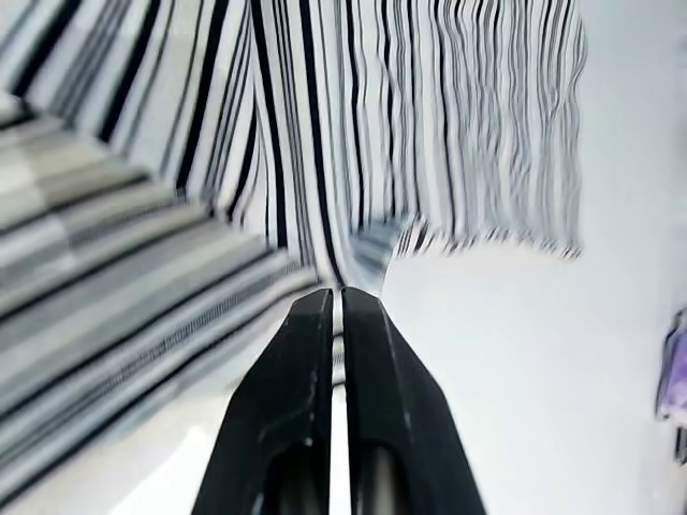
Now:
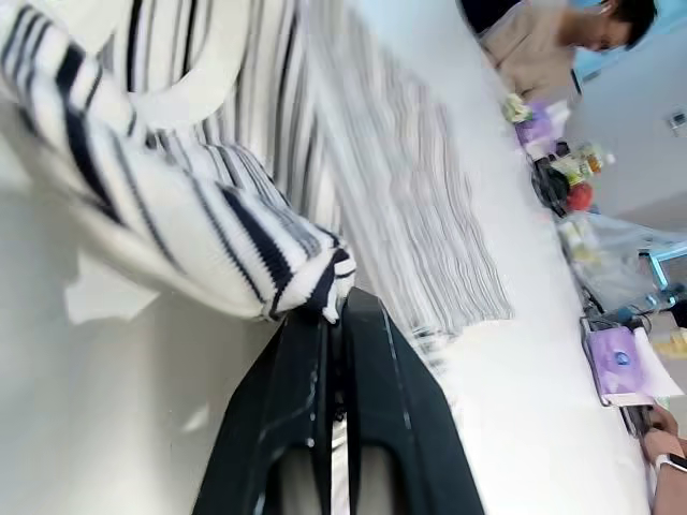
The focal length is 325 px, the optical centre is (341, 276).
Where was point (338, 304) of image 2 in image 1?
moved
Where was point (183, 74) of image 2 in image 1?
out of view
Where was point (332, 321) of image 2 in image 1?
moved
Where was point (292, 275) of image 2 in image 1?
moved
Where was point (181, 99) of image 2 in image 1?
out of view
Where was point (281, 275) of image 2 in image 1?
moved
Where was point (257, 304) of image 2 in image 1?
moved
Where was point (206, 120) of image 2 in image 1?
out of view
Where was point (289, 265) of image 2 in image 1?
moved
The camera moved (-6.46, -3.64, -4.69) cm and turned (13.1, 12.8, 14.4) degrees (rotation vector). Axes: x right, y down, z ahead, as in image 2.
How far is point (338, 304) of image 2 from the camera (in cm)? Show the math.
Match in image 1: it moved, so can't triangulate
Depth by eye: about 7.5 cm
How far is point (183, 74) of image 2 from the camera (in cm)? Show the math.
Match in image 1: out of view, so can't triangulate
Depth by eye: about 12.7 cm
